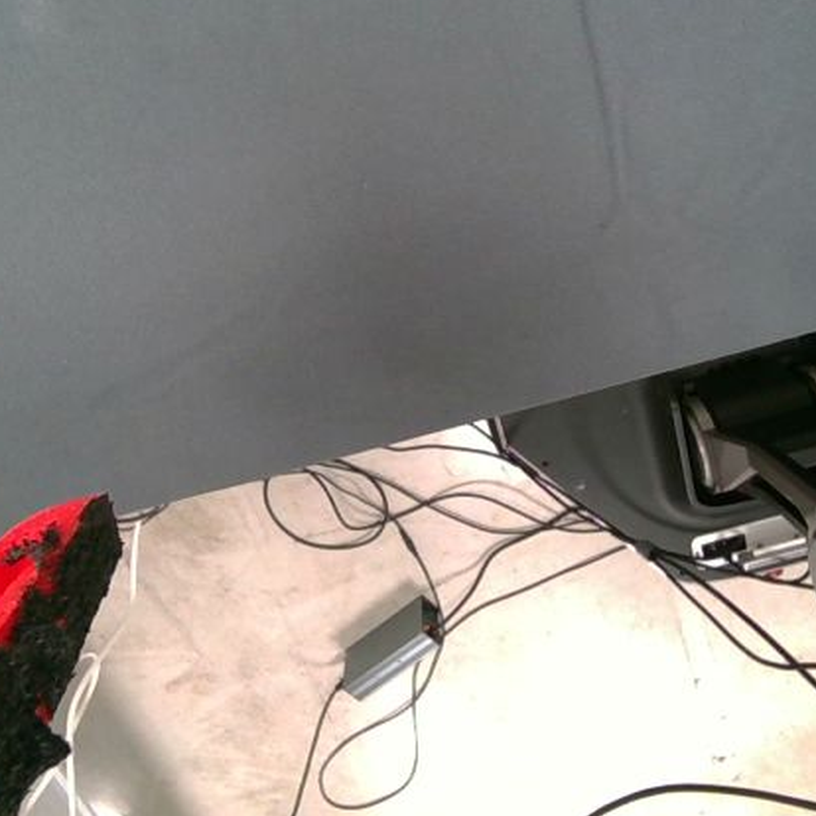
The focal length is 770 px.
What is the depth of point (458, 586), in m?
1.627
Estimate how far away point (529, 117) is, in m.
0.272
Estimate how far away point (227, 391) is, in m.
0.312
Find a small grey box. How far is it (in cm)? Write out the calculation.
Location: (391, 647)
Edges: (374, 627), (403, 669)
Apparent size = √((403 - 374)² + (669 - 627)²) = 51 px
Physical size ≈ 10.9 cm
Distance from the camera = focal length · physical size / apparent size = 770 · 10.9 / 51 = 164.6 cm
